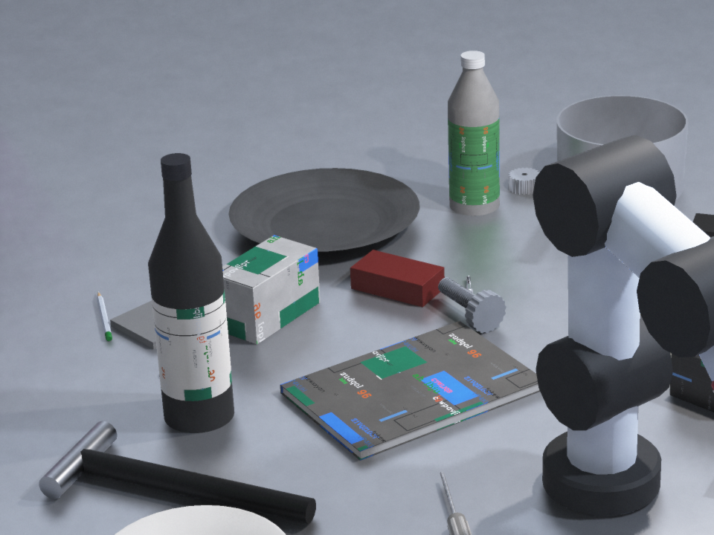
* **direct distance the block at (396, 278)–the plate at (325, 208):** 0.27 m
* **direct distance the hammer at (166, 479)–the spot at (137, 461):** 0.04 m
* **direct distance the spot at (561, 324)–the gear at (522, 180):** 0.35 m
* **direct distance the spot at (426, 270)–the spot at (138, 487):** 0.50 m
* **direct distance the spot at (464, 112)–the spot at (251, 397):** 0.52 m
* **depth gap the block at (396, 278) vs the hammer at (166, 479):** 0.34 m
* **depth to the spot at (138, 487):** 1.88 m
